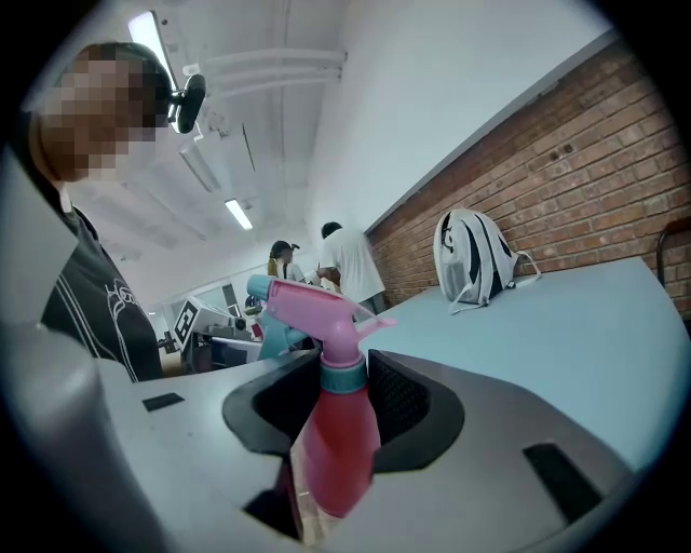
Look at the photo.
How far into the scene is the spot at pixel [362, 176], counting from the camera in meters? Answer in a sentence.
It's about 1.33 m away.

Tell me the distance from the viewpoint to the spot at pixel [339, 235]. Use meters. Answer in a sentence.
I'd estimate 1.48 m.

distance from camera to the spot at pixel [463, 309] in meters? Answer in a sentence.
The camera is 0.58 m from the spot at pixel [463, 309].

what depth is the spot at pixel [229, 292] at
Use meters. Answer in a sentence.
I'd say 3.62 m.

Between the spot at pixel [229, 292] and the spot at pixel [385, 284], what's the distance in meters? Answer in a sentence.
I'd say 3.88 m.

